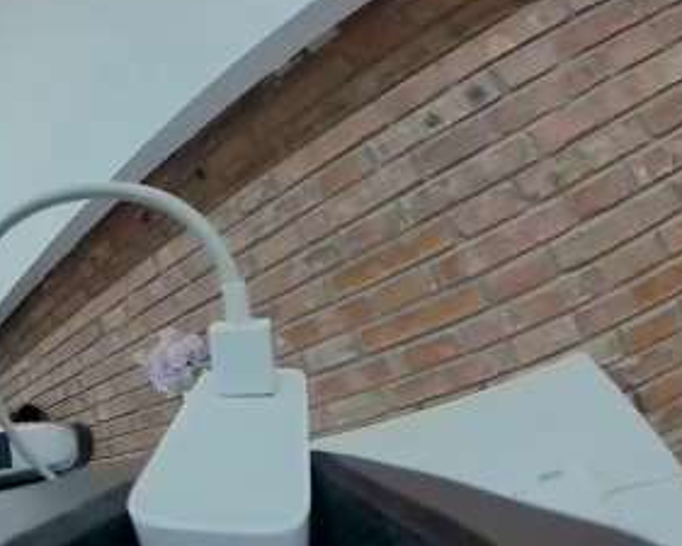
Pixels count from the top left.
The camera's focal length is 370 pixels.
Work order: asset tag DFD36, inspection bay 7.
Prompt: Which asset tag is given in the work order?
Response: The asset tag in the work order is DFD36.

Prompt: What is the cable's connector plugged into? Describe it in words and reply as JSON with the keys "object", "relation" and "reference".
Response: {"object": "cable connector", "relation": "plugged into the end of", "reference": "white rounded block"}

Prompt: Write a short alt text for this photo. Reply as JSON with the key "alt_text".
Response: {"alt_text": "A white block with a cable plugged into it, held in front of a brick wall"}

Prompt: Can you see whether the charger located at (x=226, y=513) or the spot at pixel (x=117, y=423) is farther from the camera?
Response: spot at pixel (x=117, y=423)

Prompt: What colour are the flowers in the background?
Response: The flowers are pale purple.

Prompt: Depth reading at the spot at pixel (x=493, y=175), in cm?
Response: 60.2

